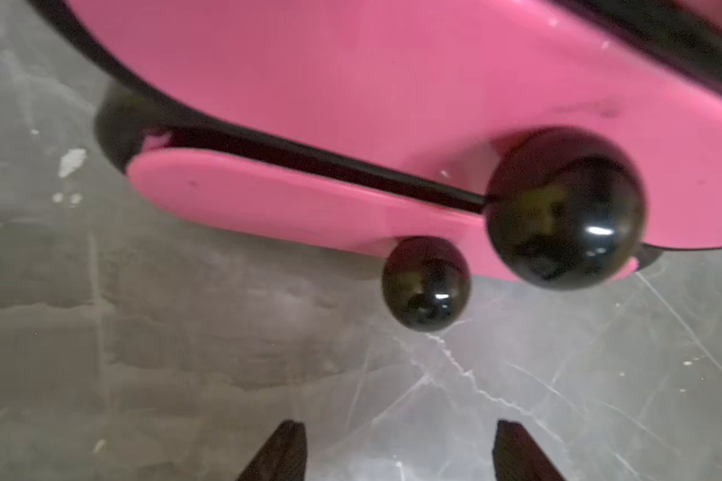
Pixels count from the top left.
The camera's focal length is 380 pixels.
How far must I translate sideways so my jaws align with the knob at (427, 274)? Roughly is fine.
Right 1 cm.
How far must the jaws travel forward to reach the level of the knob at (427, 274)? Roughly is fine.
4 cm.
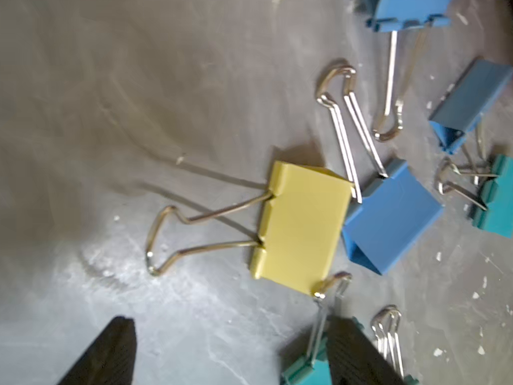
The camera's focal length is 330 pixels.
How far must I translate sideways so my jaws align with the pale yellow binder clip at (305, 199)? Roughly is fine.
Right 3 cm.
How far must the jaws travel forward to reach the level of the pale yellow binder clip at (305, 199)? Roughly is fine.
6 cm.
